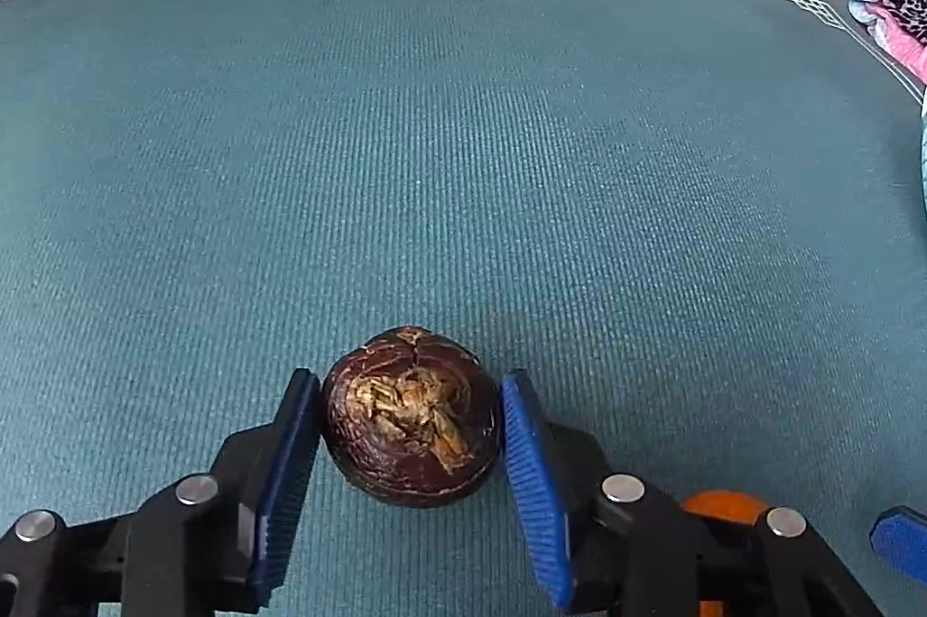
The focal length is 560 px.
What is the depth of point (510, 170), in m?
0.203
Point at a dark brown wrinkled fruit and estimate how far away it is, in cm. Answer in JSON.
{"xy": [413, 419], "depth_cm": 10.0}
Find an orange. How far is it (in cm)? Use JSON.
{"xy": [725, 500], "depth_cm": 10.6}
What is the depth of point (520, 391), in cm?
10.5
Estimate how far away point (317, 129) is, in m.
0.212
